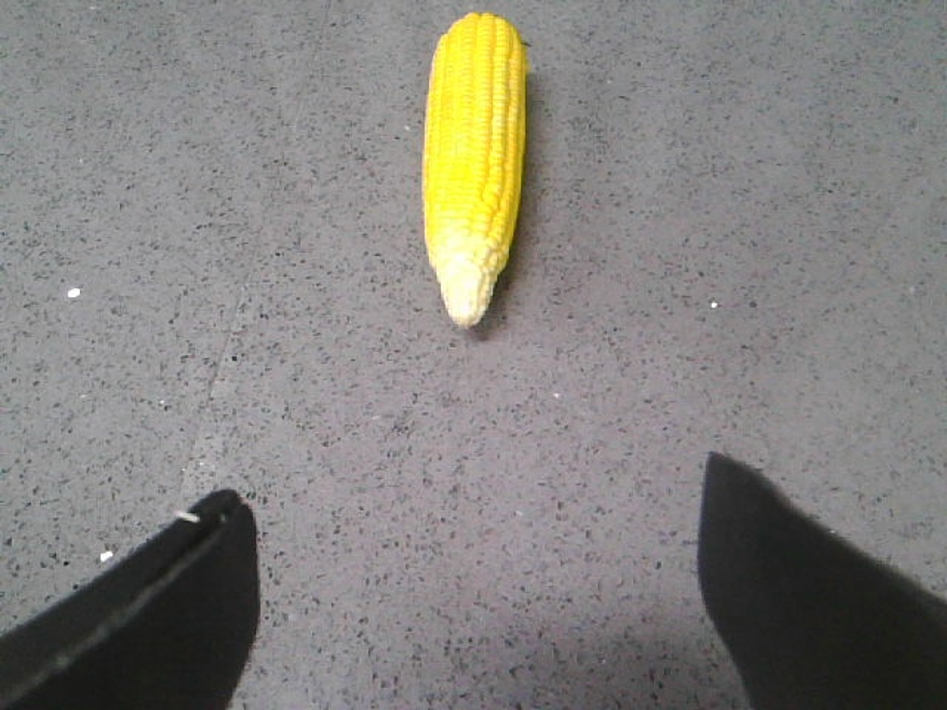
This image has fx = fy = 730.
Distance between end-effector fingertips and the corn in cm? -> 25.6cm
